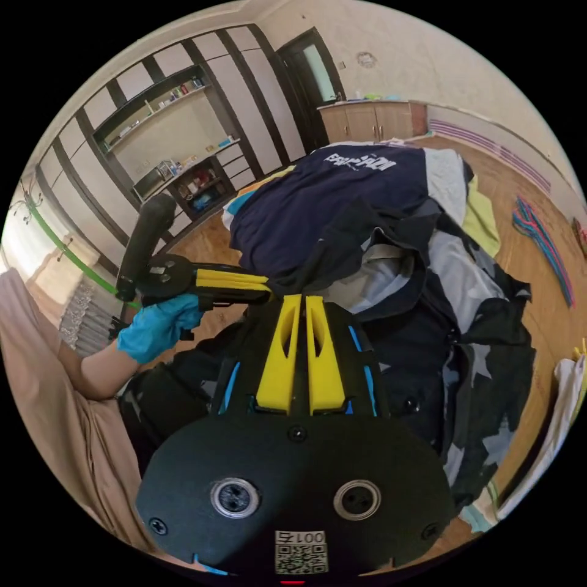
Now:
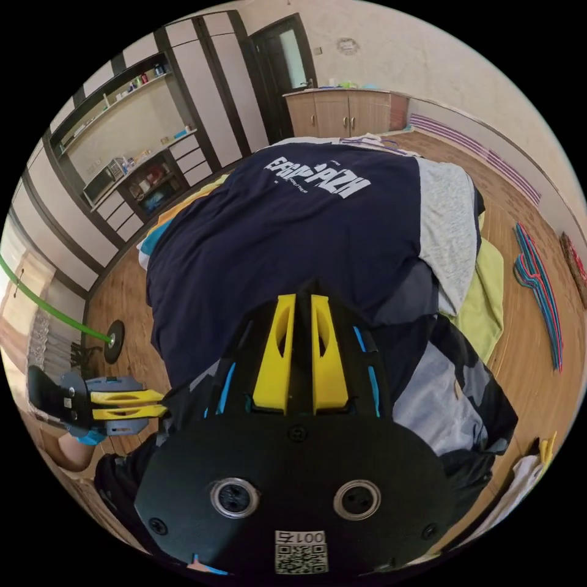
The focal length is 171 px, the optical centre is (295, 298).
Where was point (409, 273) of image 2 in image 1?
[423, 203]
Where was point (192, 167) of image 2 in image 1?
[237, 173]
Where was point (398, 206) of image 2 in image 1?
[413, 172]
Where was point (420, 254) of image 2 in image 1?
[429, 194]
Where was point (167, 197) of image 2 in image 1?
[214, 198]
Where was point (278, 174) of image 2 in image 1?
[335, 163]
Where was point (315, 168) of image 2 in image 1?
[361, 158]
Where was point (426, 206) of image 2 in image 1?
[430, 172]
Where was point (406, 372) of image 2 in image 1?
[428, 229]
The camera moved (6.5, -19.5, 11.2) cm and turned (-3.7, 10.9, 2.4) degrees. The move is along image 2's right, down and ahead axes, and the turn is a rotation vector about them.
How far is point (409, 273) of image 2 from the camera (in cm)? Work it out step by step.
In image 1: (423, 203)
Lens distortion: too large to triangulate
Depth ≈ 18.3 cm
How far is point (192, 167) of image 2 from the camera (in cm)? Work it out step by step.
In image 1: (237, 173)
Lens distortion: too large to triangulate
Depth ≈ 160.8 cm
